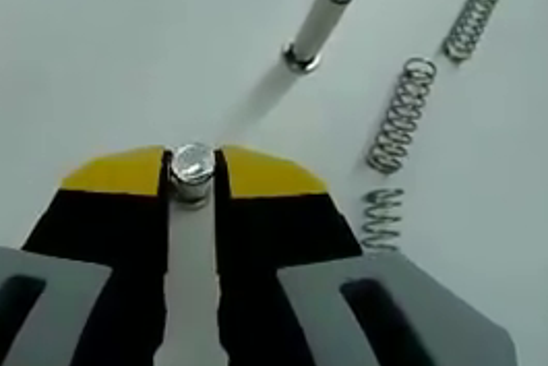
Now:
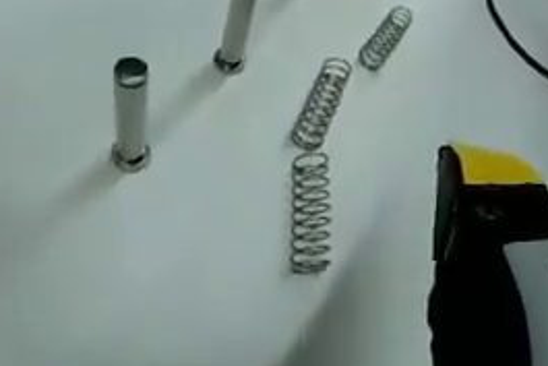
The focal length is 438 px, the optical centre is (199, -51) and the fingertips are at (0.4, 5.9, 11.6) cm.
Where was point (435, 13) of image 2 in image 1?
out of view
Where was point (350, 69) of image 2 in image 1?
[434, 68]
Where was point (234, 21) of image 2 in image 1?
[314, 22]
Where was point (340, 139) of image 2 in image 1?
[419, 157]
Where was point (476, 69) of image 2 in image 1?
out of view
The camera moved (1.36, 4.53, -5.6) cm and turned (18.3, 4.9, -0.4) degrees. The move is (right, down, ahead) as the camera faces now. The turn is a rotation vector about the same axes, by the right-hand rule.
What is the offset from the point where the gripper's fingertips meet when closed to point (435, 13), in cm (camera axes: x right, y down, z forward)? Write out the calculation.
In image 1: out of view, so can't triangulate
Estimated depth ≈ 27.1 cm
Right of the camera ≈ 16.4 cm
Down from the camera ≈ 4.4 cm
From the fingertips = (right, down, depth) − fingertips = (16.4, 4.4, 27.1) − (0.4, 5.9, 11.6) = (16.0, -1.5, 15.5) cm
Would the fingertips close on that exact spot? no
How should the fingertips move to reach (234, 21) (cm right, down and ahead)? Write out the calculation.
In image 1: (314, 22)
Lens distortion: small
Corrected for the turn = (314, 22) rotated by (-18.3, -4.9, 0.4) degrees = (284, 177)
Parallax in y = 177 − 21 = 156 px
Pixels from centre = 177 − (-51) = 228 px
Depth = (focal length × move down − pixels from centre × move ahead) ÷ parallax = (438 × 4.53 − 228 × (-5.6)) ÷ 156 = (1984.14 − (-1276.8)) ÷ 156 = 3260.94 ÷ 156 = 20.9 cm
Right of the camera = (x − centre x) × depth ÷ focal length = (234 − 199) × 20.9 ÷ 438 = 1.7 cm
Down from the camera = (y − centre y) × depth ÷ focal length = (21 − (-51)) × 20.9 ÷ 438 = 3.4 cm
From the fingertips = (right, down, depth) − fingertips = (1.7, 3.4, 20.9) − (0.4, 5.9, 11.6) = (1.3, -2.5, 9.3) cm
Would the fingertips close on that exact spot? no
